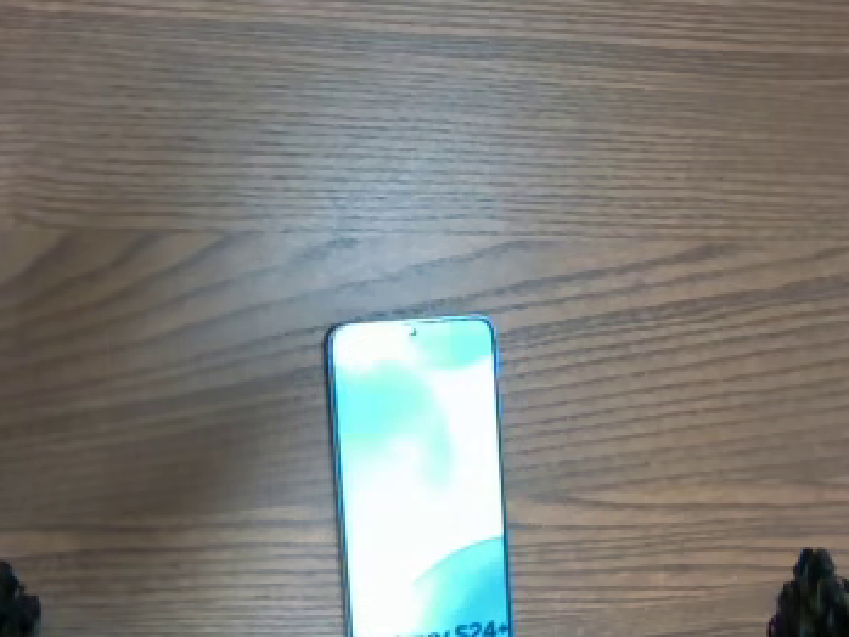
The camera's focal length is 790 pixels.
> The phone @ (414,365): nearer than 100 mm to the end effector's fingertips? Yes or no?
no
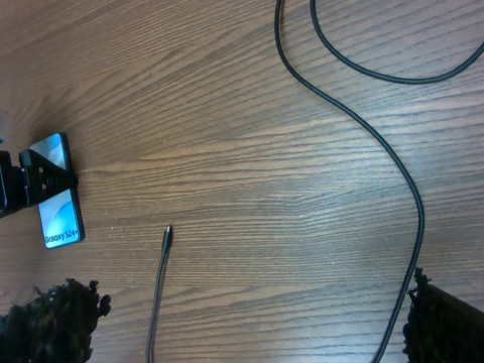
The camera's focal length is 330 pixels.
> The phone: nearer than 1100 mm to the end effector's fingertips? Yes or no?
yes
